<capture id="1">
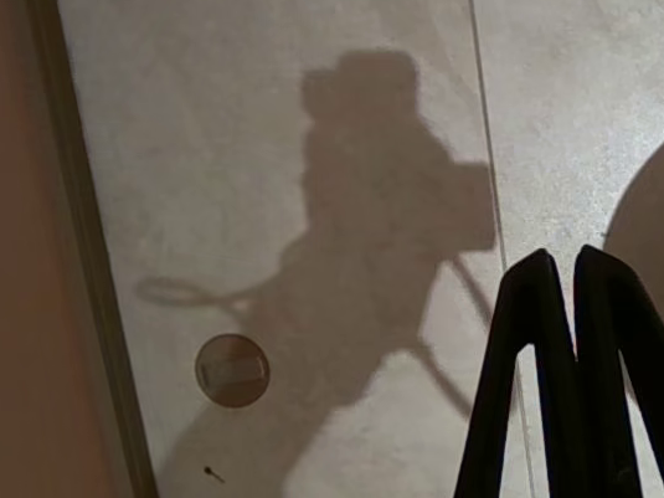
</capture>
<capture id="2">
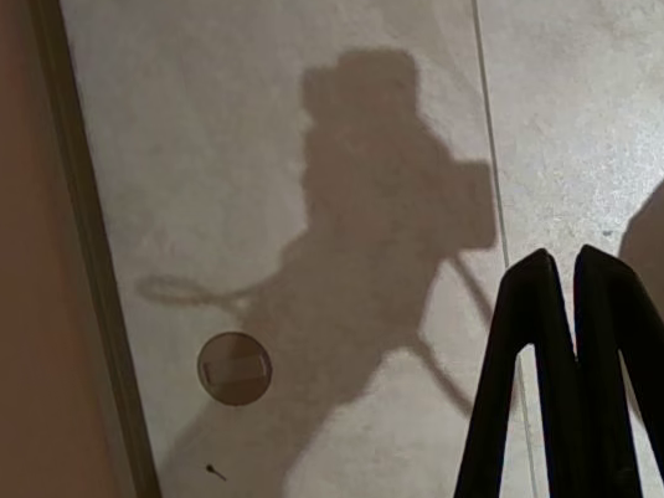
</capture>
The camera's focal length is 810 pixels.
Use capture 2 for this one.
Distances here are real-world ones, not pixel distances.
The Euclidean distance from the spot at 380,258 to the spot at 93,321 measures 9in.
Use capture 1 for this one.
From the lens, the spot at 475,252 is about 24in away.
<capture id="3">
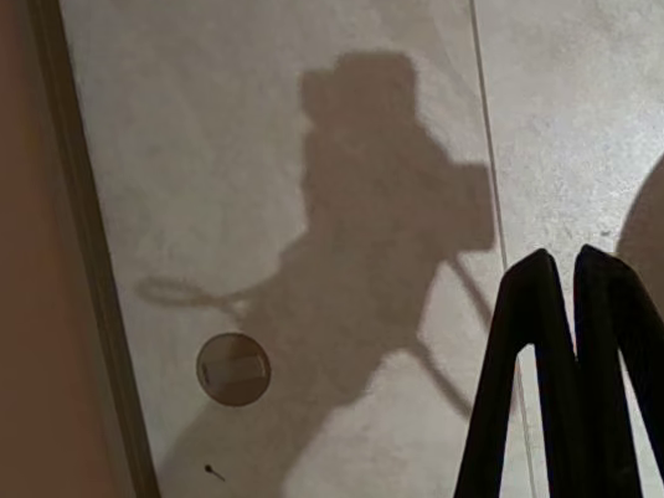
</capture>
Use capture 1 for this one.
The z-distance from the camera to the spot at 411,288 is 25in.
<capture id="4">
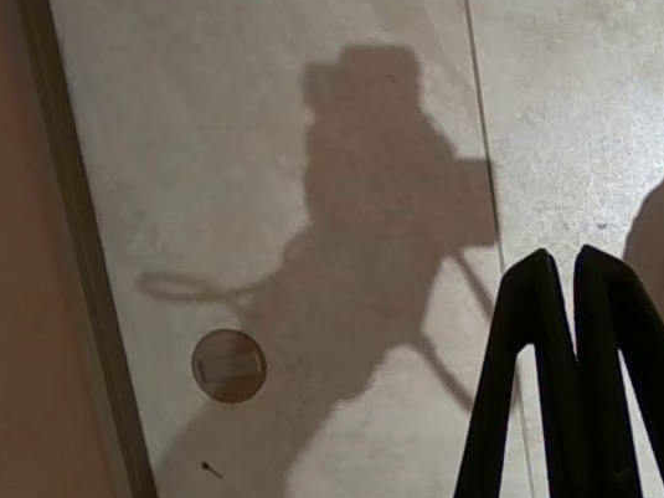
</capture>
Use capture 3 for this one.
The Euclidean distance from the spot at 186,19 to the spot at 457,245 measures 11in.
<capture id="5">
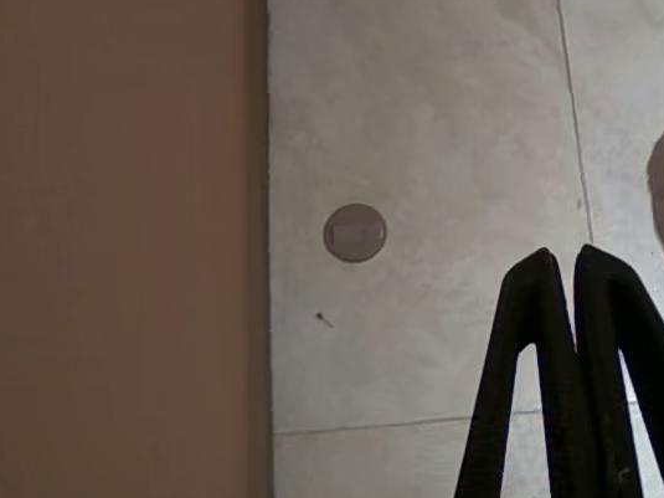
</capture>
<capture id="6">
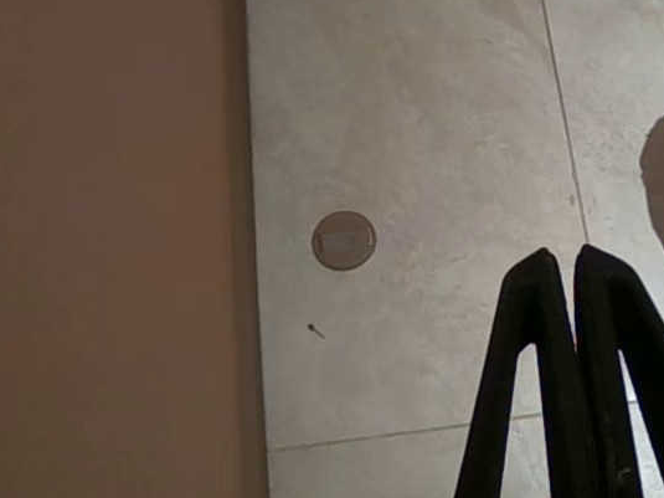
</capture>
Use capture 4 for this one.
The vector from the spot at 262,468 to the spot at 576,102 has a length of 15in.
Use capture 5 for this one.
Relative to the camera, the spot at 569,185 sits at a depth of 30in.
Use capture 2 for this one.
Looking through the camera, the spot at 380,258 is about 25in away.
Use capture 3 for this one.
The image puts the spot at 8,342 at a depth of 22in.
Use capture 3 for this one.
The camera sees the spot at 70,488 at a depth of 24in.
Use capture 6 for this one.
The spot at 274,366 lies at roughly 29in from the camera.
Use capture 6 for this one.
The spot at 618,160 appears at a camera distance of 29in.
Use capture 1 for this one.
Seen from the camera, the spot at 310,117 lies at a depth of 25in.
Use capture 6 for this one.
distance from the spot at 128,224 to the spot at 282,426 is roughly 11in
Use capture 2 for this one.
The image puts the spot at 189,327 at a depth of 27in.
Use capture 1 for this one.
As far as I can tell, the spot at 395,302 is 25in from the camera.
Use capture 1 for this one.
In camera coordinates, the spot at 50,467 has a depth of 23in.
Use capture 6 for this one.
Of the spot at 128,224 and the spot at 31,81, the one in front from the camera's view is the spot at 31,81.
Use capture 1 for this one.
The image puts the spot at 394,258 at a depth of 25in.
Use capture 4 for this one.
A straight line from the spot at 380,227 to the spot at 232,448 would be 9in long.
